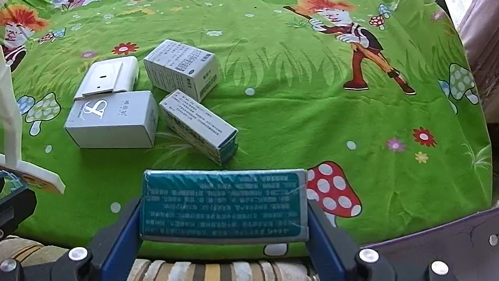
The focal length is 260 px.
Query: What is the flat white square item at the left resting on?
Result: On top of a box
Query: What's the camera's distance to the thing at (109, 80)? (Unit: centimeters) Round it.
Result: 25 cm
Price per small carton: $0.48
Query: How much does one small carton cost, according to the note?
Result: $0.48 per carton
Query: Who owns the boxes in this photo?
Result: The photo doesn't show who owns them, so I can't tell.
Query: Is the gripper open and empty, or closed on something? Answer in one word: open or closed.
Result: Closed
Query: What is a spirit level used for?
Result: It is used to check whether a surface is perfectly horizontal or vertical.
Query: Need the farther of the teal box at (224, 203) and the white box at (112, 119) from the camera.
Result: the white box
